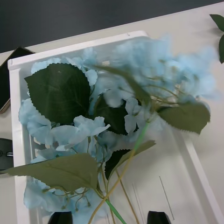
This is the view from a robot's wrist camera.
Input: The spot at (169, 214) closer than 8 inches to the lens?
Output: No.
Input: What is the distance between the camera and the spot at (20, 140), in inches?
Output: The camera is 10.1 inches from the spot at (20, 140).
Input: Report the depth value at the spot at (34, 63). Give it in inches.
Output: Depth: 11.4 inches.
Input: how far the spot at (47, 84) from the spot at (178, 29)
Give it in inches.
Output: ~16.3 inches
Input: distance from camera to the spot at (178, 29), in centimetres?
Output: Looks like 49.4 centimetres.
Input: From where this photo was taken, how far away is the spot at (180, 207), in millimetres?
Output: Close to 302 millimetres.
